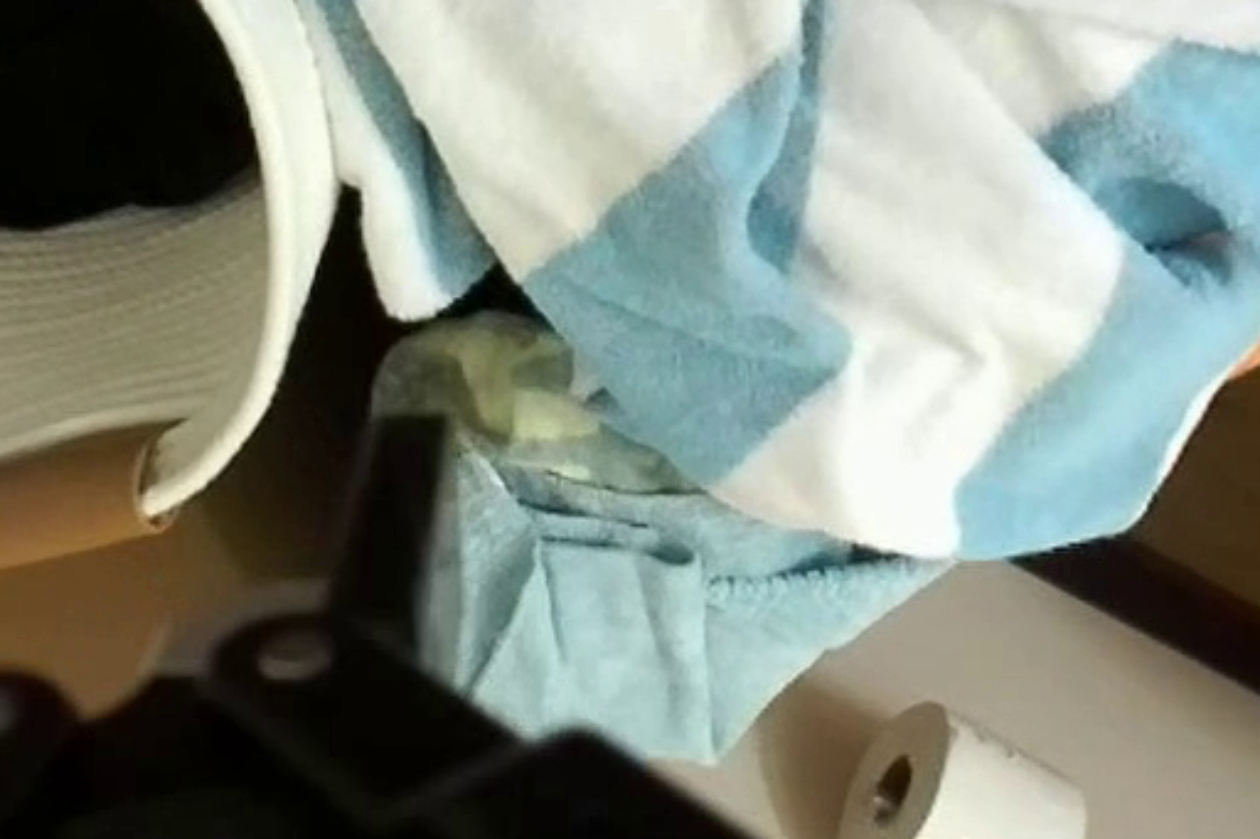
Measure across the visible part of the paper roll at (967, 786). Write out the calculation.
True size ≈ 13.5 cm
Edge pixels: (847, 796), (1063, 779)
Apparent size = sqrt((1063 - 847)^2 + (796 - 779)^2) = 217 px
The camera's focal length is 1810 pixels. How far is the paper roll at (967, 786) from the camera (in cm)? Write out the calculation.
Distance from the camera = focal length * true size / apparent size = 1810 * 13.5 / 217 = 112.6 cm
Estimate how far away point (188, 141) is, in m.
0.729
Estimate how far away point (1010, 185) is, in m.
0.547
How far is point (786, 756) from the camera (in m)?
1.207
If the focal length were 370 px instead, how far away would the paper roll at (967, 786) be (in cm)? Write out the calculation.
Distance from the camera = focal length * true size / apparent size = 370 * 13.5 / 217 = 23.0 cm
